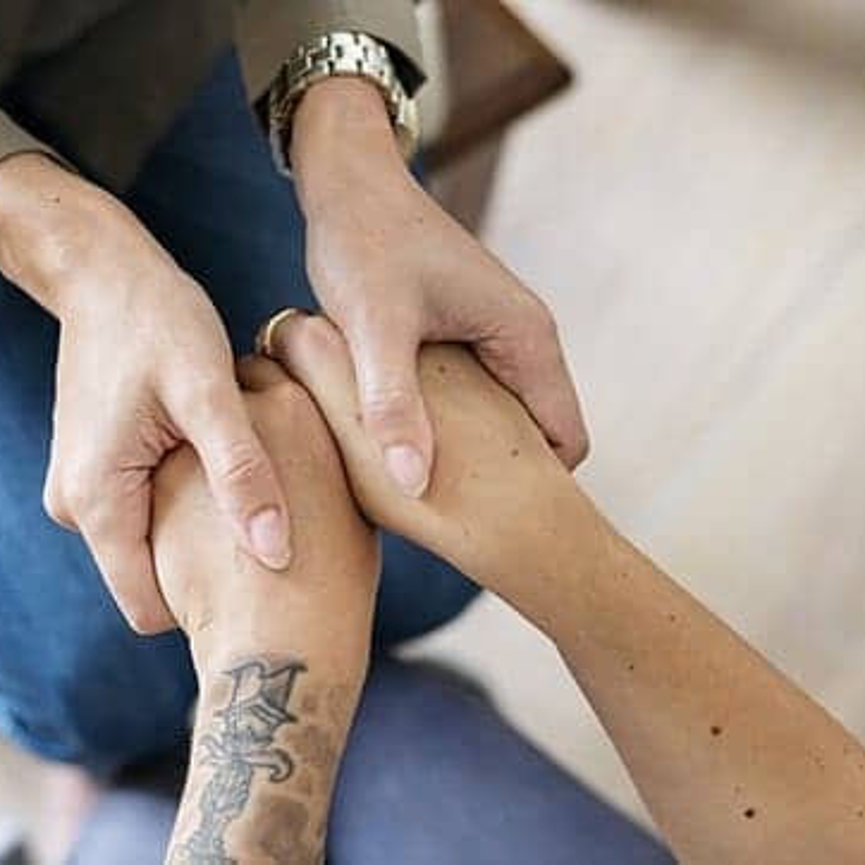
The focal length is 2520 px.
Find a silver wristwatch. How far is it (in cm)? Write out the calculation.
Position in the image: (338, 65)
Opposite edges: (271, 94), (400, 82)
Apparent size = sqrt((400 - 271)^2 + (94 - 82)^2) = 130 px
Real size ≈ 6.3 cm
Distance from the camera = focal length * real size / apparent size = 2520 * 6.3 / 130 = 122.1 cm
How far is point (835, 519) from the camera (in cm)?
168.5
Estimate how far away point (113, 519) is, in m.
1.105
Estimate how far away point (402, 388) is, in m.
1.094
